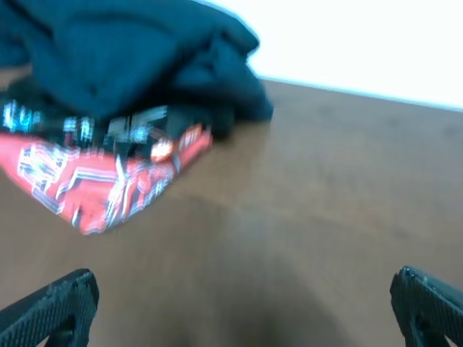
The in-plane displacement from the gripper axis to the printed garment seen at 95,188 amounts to 14 centimetres left and 7 centimetres down.
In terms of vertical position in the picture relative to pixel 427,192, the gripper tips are further down.
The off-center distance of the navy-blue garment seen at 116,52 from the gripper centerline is 11 centimetres left.
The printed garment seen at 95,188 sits 30 centimetres from the camera.
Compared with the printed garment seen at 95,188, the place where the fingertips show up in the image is lower.
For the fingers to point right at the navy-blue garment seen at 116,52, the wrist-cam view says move up.
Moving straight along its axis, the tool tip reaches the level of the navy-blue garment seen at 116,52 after 20 centimetres.
